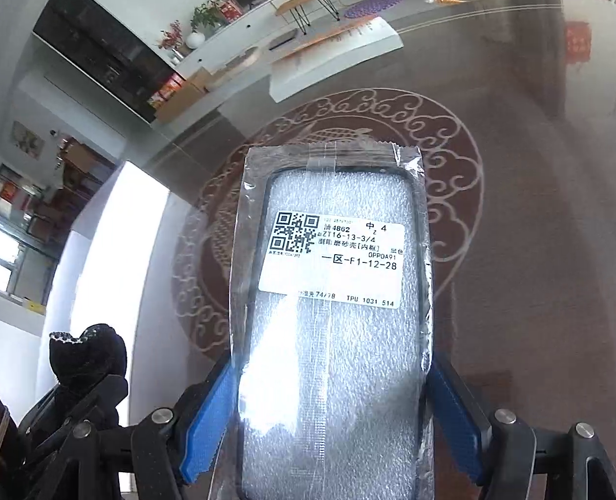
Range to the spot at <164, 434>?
61 millimeters.

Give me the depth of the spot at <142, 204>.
432 millimeters.

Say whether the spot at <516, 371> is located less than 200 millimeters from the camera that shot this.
Yes.

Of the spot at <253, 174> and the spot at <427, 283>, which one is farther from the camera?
The spot at <253, 174>.

